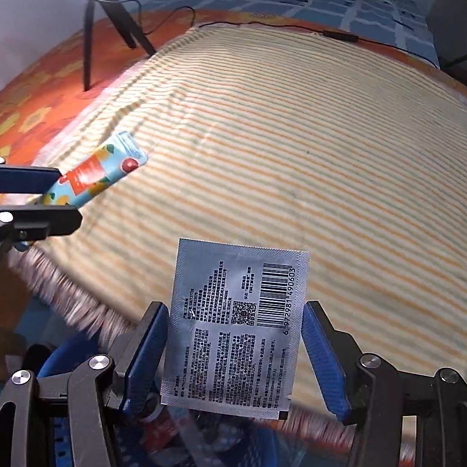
Depth comparison between the barcode located at (275, 278) and the striped blanket located at (277, 139): which is farther? the striped blanket
how long the barcode located at (275, 278) in real life
Use cm. 2.7 cm
The barcode located at (275, 278) width? Use cm. 1.3 cm
